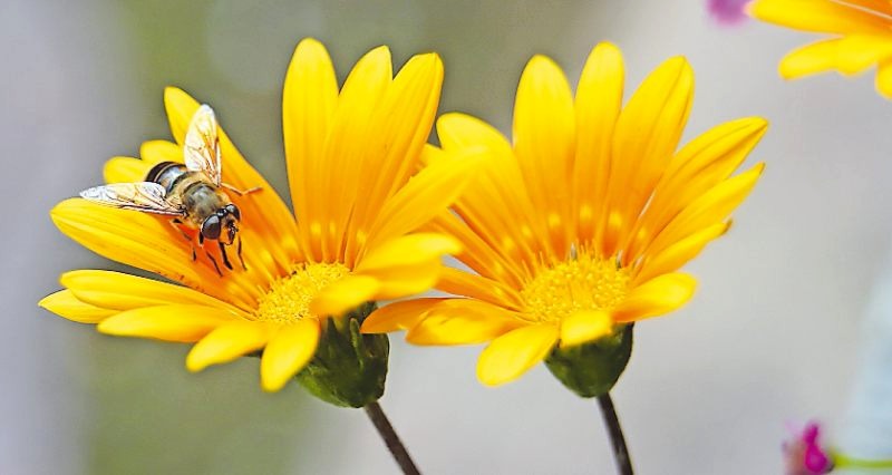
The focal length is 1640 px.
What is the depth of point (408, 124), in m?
0.170
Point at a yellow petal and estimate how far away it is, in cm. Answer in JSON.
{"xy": [309, 129], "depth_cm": 18.2}
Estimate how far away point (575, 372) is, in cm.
16.7
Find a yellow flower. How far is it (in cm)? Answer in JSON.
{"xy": [281, 246], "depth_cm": 18.8}
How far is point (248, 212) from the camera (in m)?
0.188
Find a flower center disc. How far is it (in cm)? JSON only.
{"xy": [574, 288], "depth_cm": 18.1}
